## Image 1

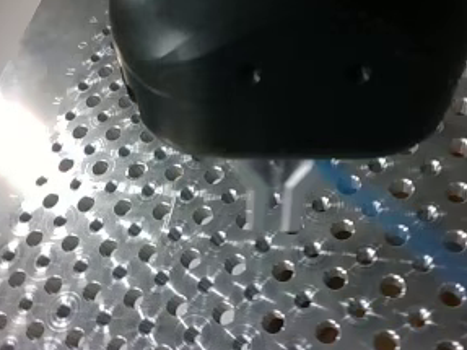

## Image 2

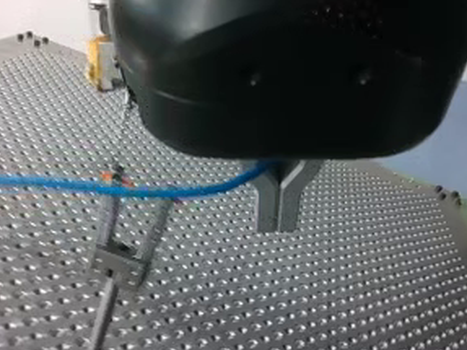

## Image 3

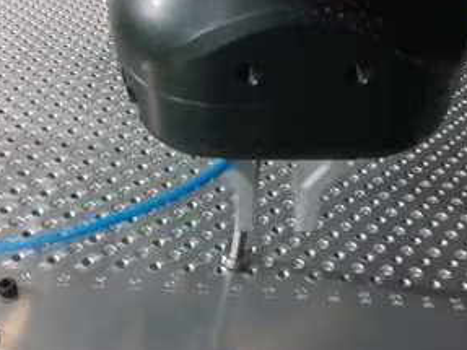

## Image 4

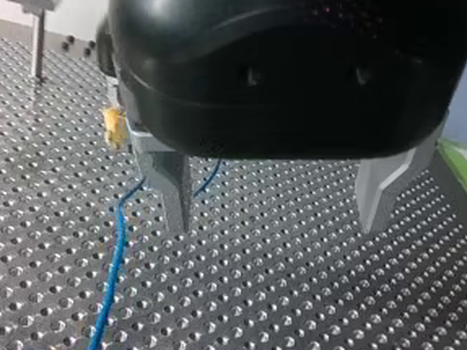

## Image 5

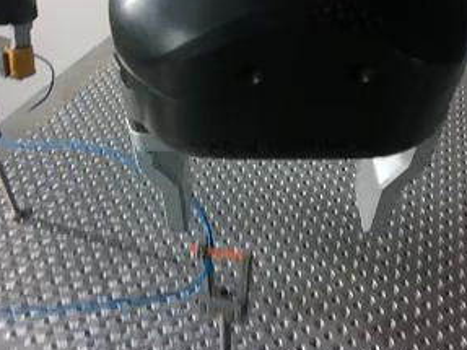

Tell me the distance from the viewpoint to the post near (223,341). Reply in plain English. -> That's 348 millimeters.
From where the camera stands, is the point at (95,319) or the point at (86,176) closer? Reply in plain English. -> Should be the point at (95,319).
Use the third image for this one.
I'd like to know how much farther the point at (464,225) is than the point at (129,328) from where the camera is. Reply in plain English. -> About 109 millimeters further away.
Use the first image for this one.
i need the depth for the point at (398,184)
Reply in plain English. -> I'd estimate 198 millimeters.
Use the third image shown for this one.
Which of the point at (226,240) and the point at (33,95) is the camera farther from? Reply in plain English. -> The point at (33,95), I'd say.
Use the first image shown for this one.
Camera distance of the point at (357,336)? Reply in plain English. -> About 175 millimeters from the camera.
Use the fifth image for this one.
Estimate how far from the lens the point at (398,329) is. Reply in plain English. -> Its depth is about 434 millimeters.
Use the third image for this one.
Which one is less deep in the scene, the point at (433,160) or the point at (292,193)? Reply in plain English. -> The point at (292,193), by the look of it.
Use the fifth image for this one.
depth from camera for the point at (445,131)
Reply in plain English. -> 683 millimeters.
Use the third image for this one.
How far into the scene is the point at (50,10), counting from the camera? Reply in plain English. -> 606 millimeters or so.
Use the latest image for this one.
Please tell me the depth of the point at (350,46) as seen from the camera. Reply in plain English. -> Depth: 76 millimeters.
